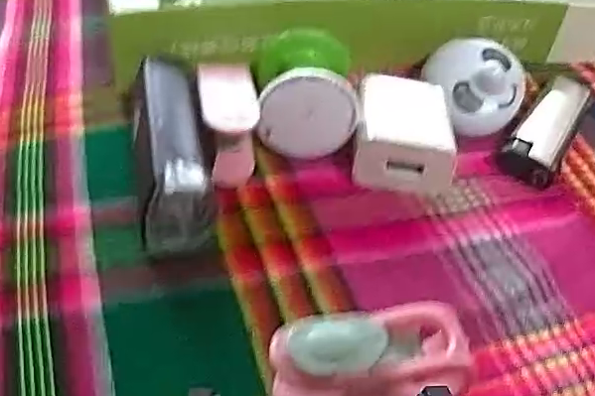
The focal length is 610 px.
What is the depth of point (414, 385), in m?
0.140
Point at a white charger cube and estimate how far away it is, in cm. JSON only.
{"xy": [406, 129], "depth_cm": 19.3}
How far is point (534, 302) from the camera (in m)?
0.177
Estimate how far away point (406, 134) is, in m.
0.191
